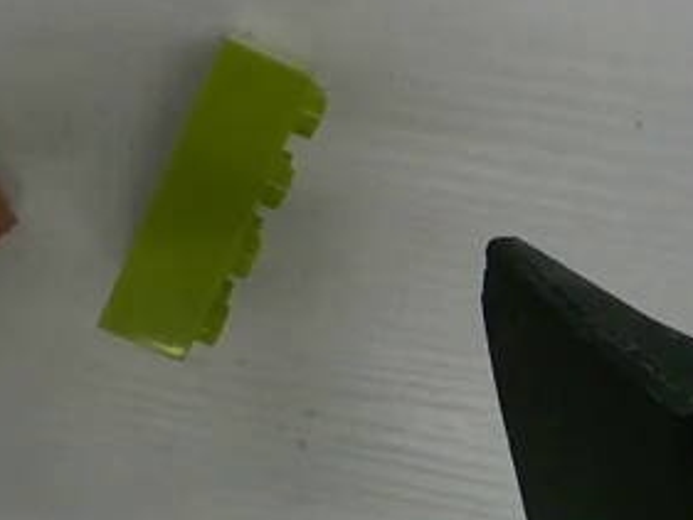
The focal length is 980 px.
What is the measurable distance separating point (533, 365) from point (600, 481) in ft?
0.080

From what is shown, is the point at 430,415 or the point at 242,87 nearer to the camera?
the point at 242,87

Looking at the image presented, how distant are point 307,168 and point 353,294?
0.103 ft

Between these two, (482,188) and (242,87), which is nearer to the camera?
(242,87)

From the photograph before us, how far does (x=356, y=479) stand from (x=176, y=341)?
6.7 cm

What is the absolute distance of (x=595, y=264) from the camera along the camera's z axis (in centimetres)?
22.9

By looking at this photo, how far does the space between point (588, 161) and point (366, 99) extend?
0.169ft

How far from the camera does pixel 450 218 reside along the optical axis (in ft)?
0.735

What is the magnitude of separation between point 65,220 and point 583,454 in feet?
0.468

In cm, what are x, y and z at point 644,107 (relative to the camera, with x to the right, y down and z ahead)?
(6.6, -3.4, 21.9)

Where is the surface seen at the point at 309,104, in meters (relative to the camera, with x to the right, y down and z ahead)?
(-0.007, -0.030, 0.187)

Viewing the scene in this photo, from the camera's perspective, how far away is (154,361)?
0.230 metres

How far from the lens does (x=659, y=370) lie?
0.319ft

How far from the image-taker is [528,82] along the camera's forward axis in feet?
0.708

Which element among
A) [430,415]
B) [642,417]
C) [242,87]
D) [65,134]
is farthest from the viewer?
[430,415]

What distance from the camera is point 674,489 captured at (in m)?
0.089

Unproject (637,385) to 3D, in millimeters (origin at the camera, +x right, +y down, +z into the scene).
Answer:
(27, 11, 95)

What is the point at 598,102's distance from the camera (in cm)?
21.8

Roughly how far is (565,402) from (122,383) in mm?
139

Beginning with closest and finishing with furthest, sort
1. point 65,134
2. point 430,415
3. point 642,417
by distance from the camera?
point 642,417 < point 65,134 < point 430,415

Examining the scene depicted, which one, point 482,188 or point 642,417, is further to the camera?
point 482,188

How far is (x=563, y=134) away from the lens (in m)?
0.220

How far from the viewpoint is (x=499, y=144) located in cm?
22.0
